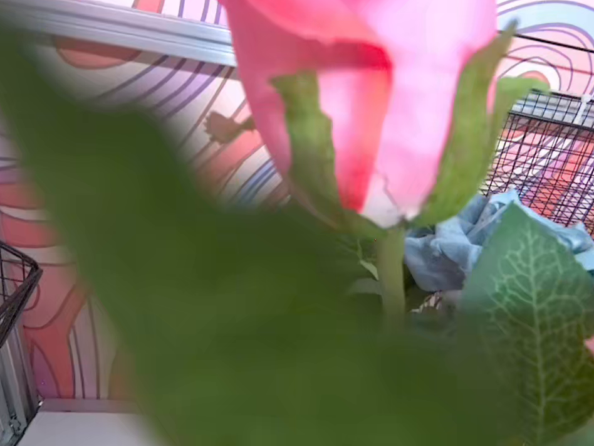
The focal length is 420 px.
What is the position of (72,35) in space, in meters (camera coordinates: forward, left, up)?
(0.411, 0.196, 0.157)

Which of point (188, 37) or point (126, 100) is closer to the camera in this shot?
point (188, 37)

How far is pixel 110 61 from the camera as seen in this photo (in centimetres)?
44.6

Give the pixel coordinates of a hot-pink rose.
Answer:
(360, 16)

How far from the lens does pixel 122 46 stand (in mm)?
440

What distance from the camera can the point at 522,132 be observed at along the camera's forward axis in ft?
1.515

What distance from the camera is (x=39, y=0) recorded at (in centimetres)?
39.9

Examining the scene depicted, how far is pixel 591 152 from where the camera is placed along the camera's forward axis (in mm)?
474

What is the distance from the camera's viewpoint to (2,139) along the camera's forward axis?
0.478 metres

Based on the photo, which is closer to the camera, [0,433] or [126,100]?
[126,100]

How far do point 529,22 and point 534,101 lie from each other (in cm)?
8.1

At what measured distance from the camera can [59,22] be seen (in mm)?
407

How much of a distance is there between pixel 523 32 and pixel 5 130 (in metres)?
0.554

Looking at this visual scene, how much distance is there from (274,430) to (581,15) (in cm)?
54.2

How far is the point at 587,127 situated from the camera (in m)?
0.452

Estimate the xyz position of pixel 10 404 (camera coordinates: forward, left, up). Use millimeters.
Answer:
(592, 355, -215)

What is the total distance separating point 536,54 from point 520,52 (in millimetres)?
19
